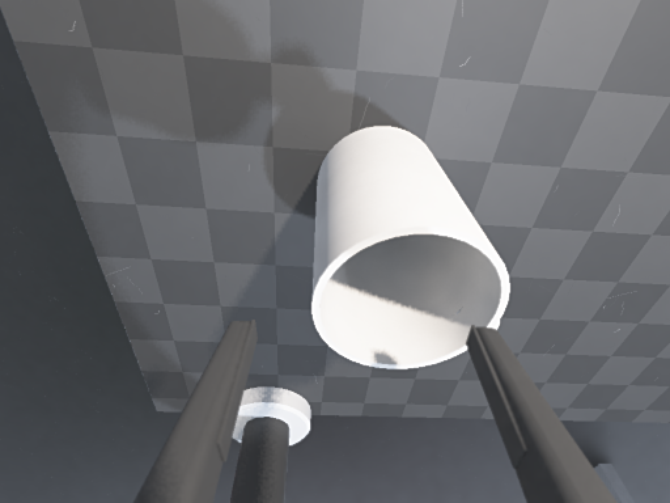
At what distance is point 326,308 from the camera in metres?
0.16

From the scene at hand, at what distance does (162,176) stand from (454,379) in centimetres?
32.2

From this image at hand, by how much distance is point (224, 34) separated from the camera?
0.599ft

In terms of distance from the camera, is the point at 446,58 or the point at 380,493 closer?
the point at 446,58

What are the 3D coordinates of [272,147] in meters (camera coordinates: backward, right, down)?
(-0.218, -0.038, -0.064)

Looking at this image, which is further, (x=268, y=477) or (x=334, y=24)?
(x=268, y=477)

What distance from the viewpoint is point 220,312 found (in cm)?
30.0

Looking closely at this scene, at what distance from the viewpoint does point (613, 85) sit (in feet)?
0.66

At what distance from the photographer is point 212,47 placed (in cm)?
18.6

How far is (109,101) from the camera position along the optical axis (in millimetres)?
200

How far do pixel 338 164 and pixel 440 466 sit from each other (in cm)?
255.0

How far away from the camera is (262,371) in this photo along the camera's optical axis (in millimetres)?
348

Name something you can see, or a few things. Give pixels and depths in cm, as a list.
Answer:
- mug (399, 277): 21.5 cm

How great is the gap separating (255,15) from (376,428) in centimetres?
208.1

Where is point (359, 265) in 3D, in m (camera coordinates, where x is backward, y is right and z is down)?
(-0.222, 0.015, 0.009)

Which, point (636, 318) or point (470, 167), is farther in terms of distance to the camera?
point (636, 318)

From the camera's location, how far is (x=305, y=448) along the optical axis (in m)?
2.05

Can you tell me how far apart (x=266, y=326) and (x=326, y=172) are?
0.17 m
